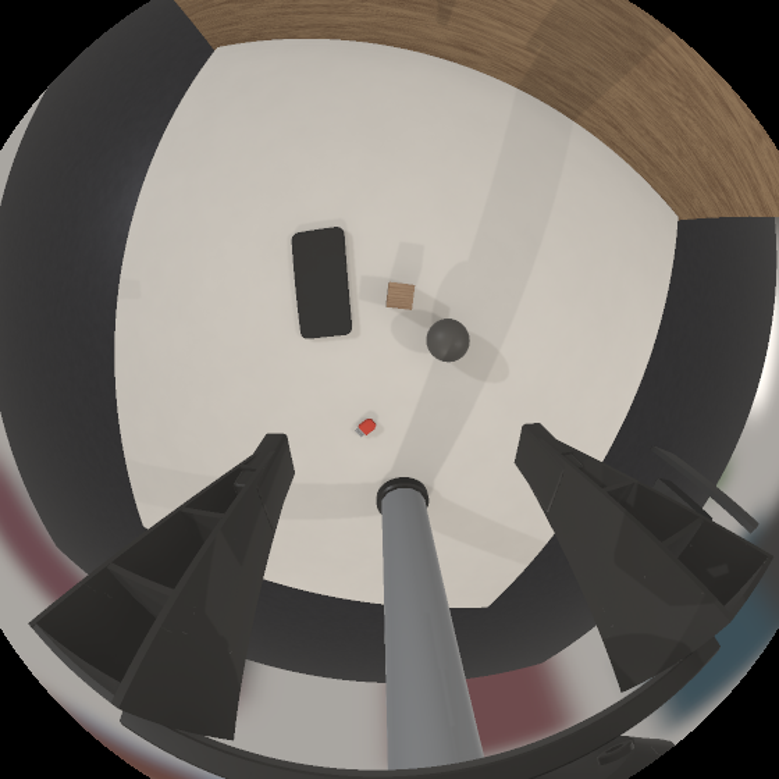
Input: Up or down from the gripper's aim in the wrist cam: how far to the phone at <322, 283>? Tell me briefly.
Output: Approximately 7 cm up.
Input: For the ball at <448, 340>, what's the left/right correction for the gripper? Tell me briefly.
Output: Roughly 7 cm to the right.
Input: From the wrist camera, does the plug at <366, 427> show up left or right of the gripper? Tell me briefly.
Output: left
